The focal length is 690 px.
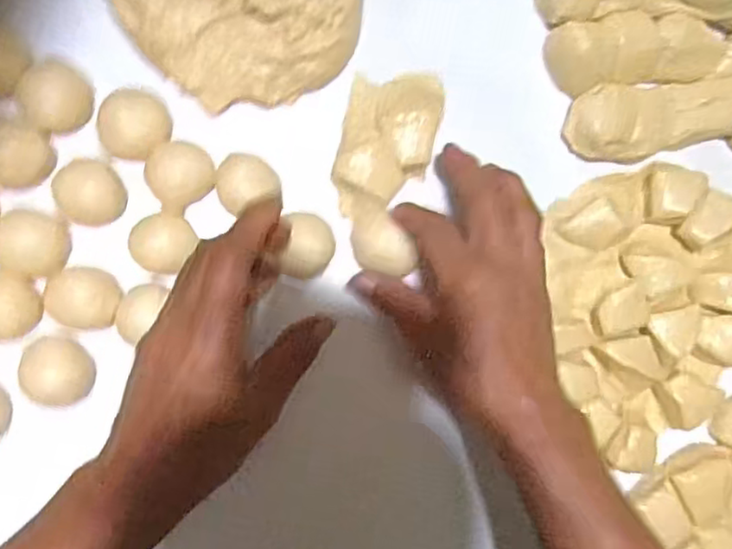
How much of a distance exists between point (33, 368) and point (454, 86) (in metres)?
0.35

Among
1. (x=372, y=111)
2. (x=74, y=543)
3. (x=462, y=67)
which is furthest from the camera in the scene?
(x=462, y=67)

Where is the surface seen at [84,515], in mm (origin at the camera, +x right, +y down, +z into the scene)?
(-131, 112, 315)

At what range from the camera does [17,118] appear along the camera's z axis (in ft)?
1.39

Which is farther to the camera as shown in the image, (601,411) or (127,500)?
(601,411)

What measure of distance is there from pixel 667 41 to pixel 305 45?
25.9cm

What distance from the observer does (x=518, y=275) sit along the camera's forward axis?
0.41 metres

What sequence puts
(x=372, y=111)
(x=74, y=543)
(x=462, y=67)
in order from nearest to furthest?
(x=74, y=543) → (x=372, y=111) → (x=462, y=67)

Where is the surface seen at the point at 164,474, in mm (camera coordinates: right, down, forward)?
(-95, 95, 323)

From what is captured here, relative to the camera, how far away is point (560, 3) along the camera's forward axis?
1.608 ft

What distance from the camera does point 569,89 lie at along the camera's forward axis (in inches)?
19.95

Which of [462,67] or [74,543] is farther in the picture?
[462,67]

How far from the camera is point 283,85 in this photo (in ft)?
1.49

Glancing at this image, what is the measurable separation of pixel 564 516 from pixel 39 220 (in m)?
0.35

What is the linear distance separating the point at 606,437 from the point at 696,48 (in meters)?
0.29

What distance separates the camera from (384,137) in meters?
0.47

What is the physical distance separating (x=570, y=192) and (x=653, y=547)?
0.25 m

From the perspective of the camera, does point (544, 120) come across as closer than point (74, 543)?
No

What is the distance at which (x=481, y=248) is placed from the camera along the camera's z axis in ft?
1.35

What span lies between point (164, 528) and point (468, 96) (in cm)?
36.3

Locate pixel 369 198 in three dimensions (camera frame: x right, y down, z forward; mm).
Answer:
(2, -51, 468)

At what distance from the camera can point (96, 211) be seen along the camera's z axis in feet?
1.41

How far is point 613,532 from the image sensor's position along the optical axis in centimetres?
35.4
